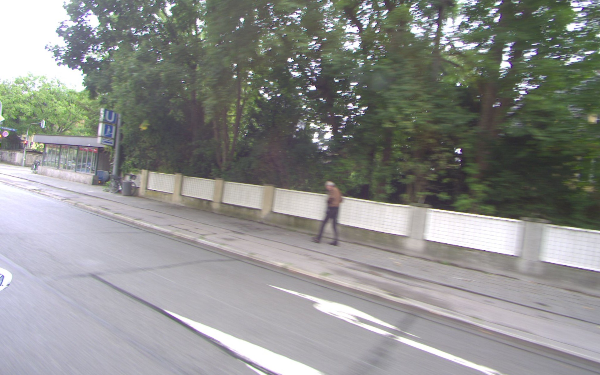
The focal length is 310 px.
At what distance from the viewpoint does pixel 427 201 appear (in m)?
11.0

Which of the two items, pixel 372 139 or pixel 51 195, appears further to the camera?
pixel 51 195

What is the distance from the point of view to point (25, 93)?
141 feet

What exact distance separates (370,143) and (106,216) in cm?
923

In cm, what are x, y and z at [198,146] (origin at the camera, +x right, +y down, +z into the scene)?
(-482, -223, 1444)

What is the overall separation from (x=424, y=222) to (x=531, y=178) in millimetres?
2899

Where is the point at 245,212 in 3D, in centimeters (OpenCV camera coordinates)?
(-229, 68, 1267)

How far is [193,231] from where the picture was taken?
9148 mm

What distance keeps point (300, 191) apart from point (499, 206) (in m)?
6.30

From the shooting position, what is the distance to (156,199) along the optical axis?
624 inches

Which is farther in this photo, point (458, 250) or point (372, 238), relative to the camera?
point (372, 238)

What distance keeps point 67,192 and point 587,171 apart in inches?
811

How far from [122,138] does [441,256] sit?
56.2ft

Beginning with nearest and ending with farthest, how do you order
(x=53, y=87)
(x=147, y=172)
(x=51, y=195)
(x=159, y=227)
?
1. (x=159, y=227)
2. (x=51, y=195)
3. (x=147, y=172)
4. (x=53, y=87)

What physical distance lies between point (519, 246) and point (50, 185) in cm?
2203

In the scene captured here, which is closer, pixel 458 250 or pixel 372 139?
pixel 458 250

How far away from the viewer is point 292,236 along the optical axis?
32.9ft

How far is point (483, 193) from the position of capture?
9.20 m

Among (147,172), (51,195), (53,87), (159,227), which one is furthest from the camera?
(53,87)

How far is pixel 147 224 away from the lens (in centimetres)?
954

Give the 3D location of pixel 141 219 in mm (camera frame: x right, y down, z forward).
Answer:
(-5297, 740, 10216)

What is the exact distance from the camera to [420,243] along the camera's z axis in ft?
29.8

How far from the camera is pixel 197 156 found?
14.4m
